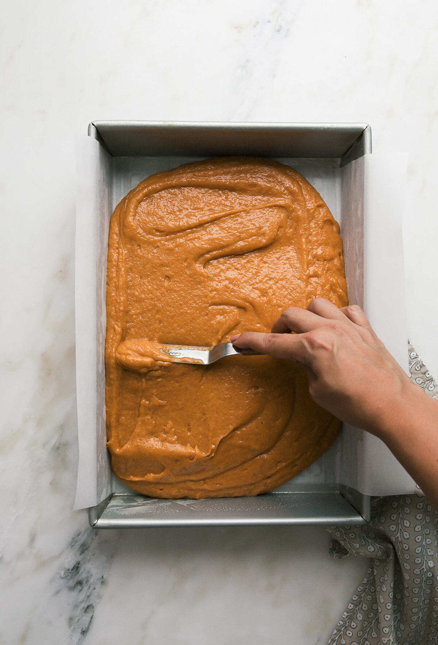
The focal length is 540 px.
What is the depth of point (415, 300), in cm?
50.8
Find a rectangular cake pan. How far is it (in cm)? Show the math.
Pixel: (97, 205)
Endpoints: (203, 124), (232, 524)
Span in the image = √((232 − 203)² + (524 − 124)²) = 401 px
Actual span ≈ 34.4 cm
Depth = focal length × actual span / span in the image = 540 × 34.4 / 401 = 46.3 cm
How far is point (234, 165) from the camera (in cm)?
48.5
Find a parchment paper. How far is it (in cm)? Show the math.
Pixel: (365, 276)
Endpoints: (76, 315), (404, 286)
Span in the image = √((404 − 76)² + (315 − 286)²) = 329 px
Actual span ≈ 27.3 cm
Depth = focal length × actual span / span in the image = 540 × 27.3 / 329 = 44.8 cm
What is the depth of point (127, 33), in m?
0.499
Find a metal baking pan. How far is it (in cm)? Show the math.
Pixel: (321, 170)
Endpoints: (225, 124), (244, 524)
Span in the image = √((244 − 225)² + (524 − 124)²) = 400 px
Actual span ≈ 35.0 cm
Depth = focal length × actual span / span in the image = 540 × 35.0 / 400 = 47.2 cm
